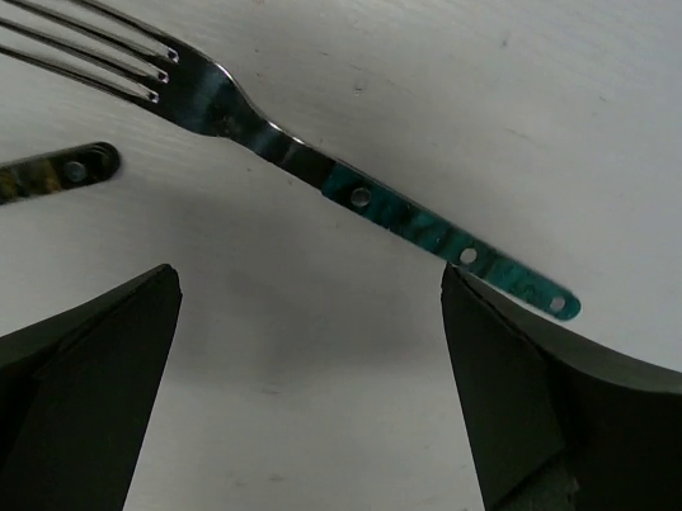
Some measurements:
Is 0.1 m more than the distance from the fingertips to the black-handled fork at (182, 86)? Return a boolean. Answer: True
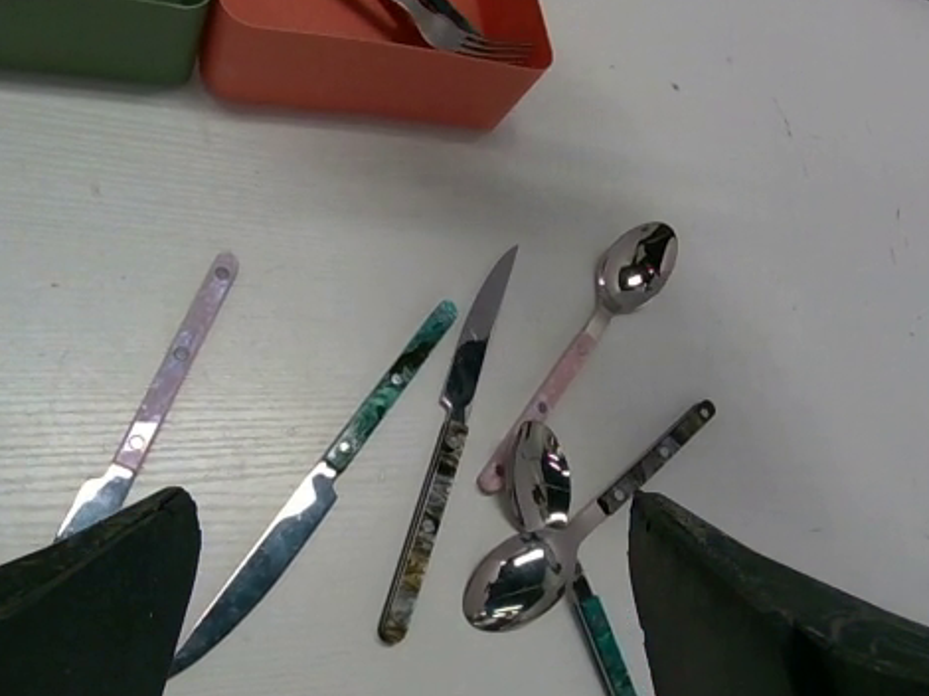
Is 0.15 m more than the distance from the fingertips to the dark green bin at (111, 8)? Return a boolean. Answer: False
